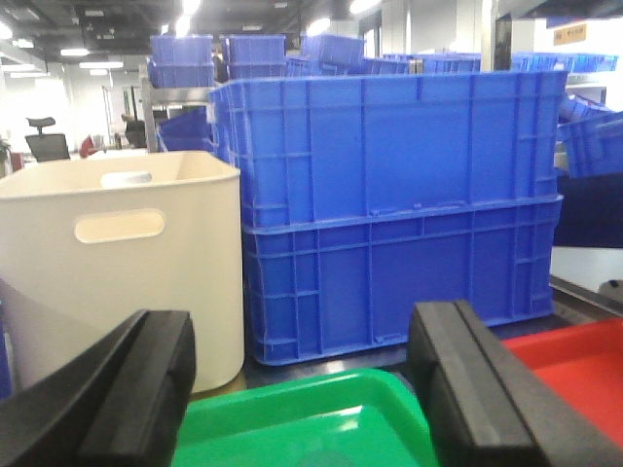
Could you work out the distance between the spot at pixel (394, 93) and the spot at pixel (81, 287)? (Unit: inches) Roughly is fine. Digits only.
15
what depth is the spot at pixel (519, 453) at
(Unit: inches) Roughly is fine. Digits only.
3
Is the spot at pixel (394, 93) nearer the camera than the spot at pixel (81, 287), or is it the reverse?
spot at pixel (81, 287)
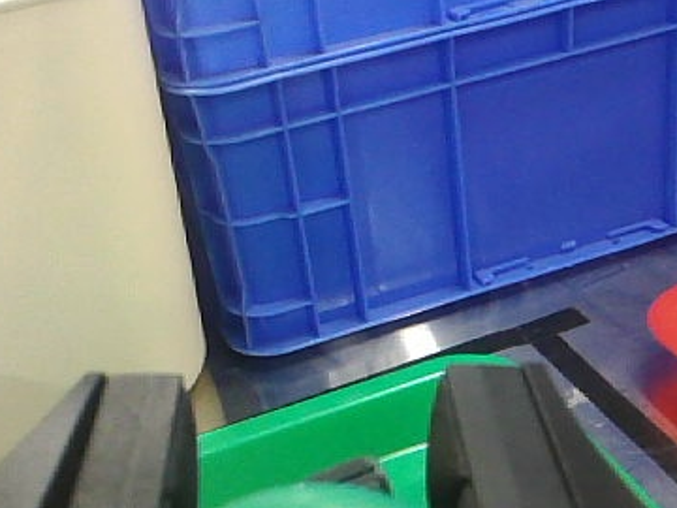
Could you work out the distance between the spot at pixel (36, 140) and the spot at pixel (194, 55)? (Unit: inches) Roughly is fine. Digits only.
3
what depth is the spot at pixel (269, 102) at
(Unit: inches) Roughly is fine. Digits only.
18
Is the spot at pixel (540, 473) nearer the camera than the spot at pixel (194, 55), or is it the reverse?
spot at pixel (540, 473)
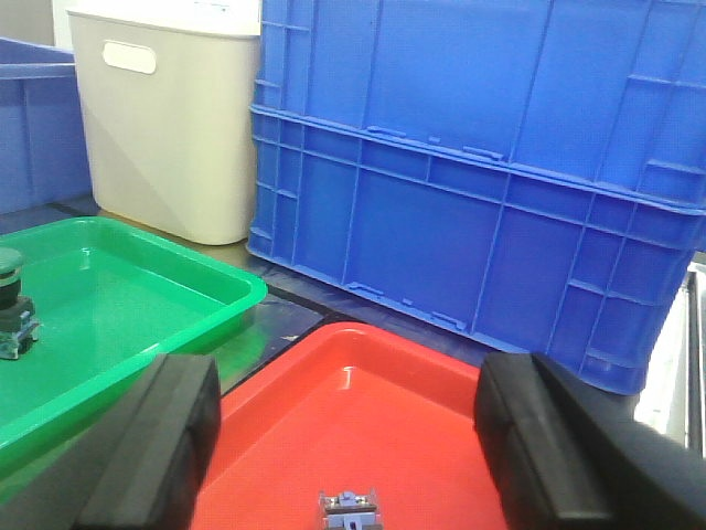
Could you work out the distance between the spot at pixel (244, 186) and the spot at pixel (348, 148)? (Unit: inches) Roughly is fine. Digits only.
6
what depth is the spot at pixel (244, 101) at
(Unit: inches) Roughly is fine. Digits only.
22
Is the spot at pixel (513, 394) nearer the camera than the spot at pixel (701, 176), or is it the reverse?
spot at pixel (513, 394)
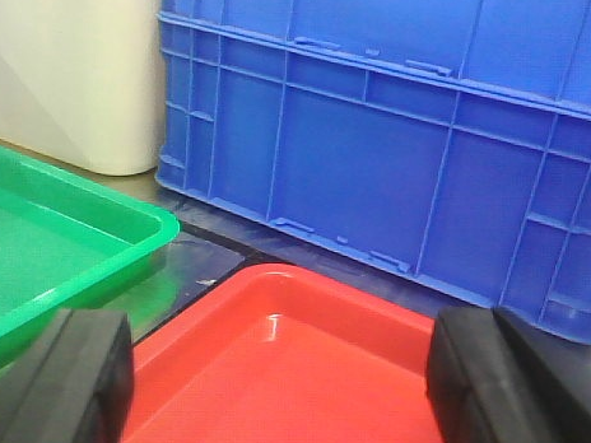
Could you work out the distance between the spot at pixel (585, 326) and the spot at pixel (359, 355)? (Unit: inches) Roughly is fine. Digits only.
6
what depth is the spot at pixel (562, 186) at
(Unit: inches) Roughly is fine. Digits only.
17
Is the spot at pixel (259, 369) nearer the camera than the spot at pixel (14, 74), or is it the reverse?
spot at pixel (259, 369)
